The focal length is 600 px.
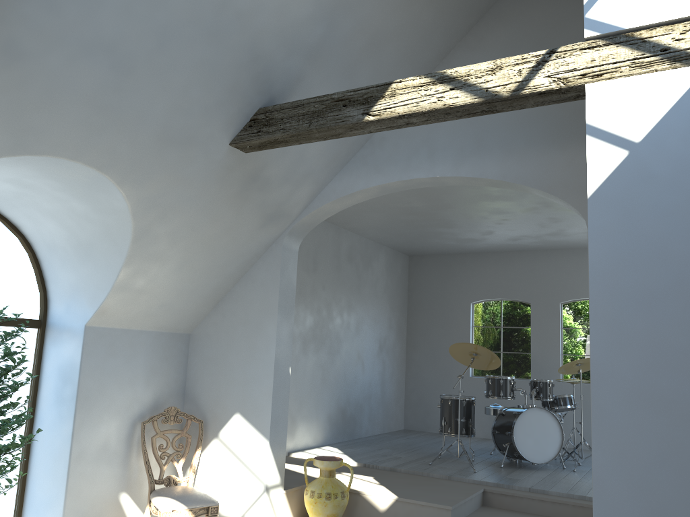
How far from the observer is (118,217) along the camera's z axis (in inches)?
167

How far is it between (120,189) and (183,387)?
2402 mm

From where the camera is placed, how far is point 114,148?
3663 millimetres

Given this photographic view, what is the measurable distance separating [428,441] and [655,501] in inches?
247

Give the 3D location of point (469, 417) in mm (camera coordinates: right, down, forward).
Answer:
(1516, 1924, 7245)

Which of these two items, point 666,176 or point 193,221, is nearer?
point 666,176

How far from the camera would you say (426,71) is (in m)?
4.89

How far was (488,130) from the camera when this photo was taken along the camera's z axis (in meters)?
4.60

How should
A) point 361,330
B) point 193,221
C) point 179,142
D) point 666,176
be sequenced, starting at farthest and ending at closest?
point 361,330, point 193,221, point 179,142, point 666,176

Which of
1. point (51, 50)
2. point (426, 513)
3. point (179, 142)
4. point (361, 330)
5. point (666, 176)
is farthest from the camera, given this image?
point (361, 330)

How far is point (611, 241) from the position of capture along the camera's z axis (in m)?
2.85

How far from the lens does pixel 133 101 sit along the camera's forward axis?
3497mm

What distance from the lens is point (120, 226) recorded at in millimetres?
4296

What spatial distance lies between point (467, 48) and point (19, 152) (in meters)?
3.35

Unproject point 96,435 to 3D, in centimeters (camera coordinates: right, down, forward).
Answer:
(-200, 143, 480)

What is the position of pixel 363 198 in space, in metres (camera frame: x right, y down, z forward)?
(0.16, -0.53, 5.28)

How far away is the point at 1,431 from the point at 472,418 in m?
5.09

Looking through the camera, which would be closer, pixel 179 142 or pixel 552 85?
pixel 552 85

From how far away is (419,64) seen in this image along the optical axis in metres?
4.77

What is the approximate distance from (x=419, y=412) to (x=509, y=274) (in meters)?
2.71

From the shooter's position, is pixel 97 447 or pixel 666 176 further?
pixel 97 447

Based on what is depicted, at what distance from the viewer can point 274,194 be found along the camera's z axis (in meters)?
4.92

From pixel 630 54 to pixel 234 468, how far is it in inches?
172
